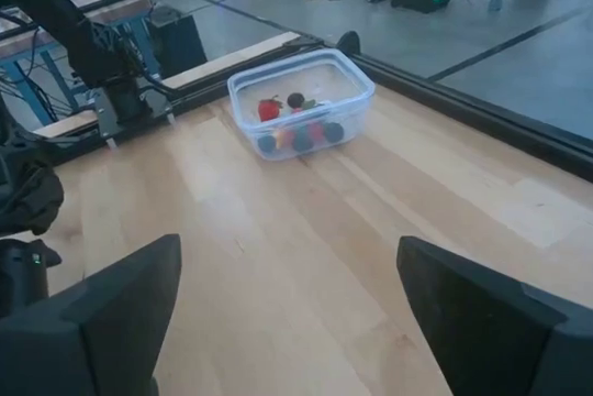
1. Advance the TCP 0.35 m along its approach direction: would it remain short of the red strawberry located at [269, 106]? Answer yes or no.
Yes.
